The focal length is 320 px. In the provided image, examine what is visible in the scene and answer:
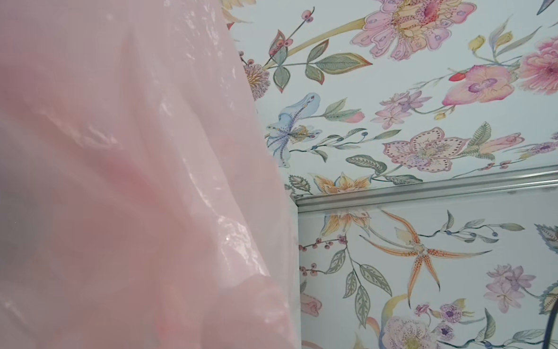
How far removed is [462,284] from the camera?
78.3 centimetres

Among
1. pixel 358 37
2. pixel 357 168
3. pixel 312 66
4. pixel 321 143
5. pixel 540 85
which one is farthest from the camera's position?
pixel 357 168

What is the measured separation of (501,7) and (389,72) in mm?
143

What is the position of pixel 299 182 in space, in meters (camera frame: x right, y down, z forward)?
(0.045, 0.021, 0.878)

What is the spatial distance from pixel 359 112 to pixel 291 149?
0.165 metres

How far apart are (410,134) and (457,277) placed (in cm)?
32.7

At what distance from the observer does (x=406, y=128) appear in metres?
0.697

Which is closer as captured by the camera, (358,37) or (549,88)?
(358,37)

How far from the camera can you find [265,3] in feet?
1.448

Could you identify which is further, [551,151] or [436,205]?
[436,205]

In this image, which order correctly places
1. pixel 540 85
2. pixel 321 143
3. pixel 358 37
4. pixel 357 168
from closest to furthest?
1. pixel 358 37
2. pixel 540 85
3. pixel 321 143
4. pixel 357 168

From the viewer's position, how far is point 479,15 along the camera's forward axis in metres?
0.493

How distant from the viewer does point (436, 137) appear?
721 millimetres

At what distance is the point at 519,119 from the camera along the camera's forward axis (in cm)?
68.0

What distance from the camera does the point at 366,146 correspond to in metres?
0.749

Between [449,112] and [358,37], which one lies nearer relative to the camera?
[358,37]

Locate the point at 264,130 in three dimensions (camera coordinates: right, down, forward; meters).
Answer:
(-0.038, -0.085, 0.688)

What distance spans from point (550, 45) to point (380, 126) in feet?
0.795

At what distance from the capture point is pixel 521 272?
76.6 centimetres

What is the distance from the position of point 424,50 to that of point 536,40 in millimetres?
138

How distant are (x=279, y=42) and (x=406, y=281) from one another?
60.3 centimetres

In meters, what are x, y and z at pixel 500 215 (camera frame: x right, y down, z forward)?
(0.477, 0.090, 0.821)

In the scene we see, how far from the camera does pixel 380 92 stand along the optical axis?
60.9cm
